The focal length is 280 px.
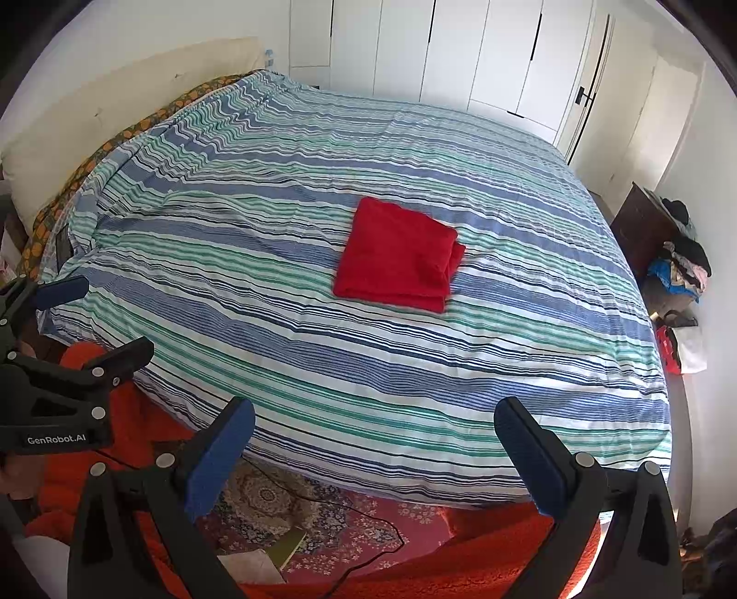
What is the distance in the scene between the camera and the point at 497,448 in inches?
11.91

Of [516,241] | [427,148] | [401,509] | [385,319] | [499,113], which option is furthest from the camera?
[499,113]

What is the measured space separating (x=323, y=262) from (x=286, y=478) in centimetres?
59.2

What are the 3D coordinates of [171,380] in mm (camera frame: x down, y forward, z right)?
(96, 338, -298)

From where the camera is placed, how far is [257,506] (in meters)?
0.610

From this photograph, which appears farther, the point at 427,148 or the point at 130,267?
the point at 427,148

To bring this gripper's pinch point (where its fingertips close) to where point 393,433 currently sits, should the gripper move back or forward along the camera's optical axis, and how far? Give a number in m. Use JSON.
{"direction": "forward", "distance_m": 0.187}

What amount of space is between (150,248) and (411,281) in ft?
1.906

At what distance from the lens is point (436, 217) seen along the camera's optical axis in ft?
1.900

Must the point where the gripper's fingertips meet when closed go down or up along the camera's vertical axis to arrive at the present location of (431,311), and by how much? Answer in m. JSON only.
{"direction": "up", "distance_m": 0.043}

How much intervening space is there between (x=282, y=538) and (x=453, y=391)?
0.517 metres

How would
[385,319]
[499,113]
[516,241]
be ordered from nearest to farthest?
[385,319]
[516,241]
[499,113]

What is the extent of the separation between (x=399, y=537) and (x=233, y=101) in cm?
170.7

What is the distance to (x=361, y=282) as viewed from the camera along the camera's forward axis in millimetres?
436

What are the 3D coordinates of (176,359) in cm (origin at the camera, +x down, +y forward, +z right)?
(6.6, 35.3, -29.6)

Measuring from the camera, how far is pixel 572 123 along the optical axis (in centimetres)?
159.9

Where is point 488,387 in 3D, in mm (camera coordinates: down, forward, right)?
(99, 358, 161)

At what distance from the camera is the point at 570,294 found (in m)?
0.477

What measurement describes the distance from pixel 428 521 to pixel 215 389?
2.174ft

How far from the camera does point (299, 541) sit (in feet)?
1.601

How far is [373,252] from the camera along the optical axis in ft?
1.491

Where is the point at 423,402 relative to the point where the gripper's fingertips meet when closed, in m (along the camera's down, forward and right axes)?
(0.073, 0.213, 0.064)

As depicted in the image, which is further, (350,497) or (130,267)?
(350,497)

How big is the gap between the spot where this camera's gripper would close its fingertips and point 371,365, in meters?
0.248

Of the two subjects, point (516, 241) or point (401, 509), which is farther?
point (401, 509)

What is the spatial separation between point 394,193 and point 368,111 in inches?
33.20

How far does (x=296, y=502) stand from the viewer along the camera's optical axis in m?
0.633
